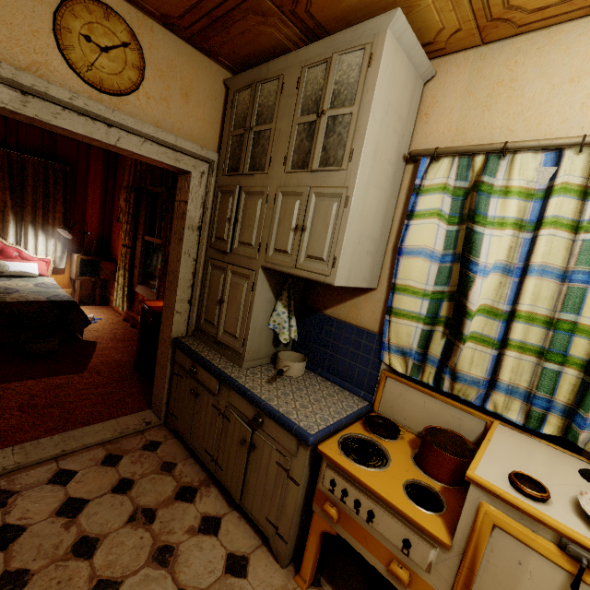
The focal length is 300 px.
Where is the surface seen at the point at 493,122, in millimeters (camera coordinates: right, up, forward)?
(1027, 894, 1525)

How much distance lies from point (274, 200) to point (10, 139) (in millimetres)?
5138

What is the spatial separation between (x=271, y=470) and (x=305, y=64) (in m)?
2.34

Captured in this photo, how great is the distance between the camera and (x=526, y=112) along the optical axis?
1.43 m

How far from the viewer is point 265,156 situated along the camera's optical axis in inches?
77.0

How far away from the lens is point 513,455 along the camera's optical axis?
119 centimetres

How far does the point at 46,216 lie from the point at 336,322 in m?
5.38

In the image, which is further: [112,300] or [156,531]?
[112,300]

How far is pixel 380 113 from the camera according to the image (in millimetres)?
1496

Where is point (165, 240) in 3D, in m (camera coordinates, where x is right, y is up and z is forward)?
(-1.62, 0.69, 3.69)

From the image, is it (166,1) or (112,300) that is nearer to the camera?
(166,1)

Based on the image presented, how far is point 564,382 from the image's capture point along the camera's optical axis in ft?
4.23

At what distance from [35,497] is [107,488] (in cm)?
36

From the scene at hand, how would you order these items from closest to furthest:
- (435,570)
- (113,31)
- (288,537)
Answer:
1. (435,570)
2. (288,537)
3. (113,31)

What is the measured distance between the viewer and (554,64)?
1368 mm

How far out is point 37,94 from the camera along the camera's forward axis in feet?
5.08

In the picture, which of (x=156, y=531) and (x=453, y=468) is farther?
(x=156, y=531)

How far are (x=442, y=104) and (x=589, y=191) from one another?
0.88m

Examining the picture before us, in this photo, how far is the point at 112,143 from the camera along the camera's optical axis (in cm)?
184

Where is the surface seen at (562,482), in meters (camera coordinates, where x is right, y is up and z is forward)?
(0.98, -0.68, 1.08)

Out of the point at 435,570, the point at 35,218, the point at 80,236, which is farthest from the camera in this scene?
the point at 80,236

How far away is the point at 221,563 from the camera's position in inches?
61.8

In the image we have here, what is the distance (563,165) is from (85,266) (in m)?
6.49
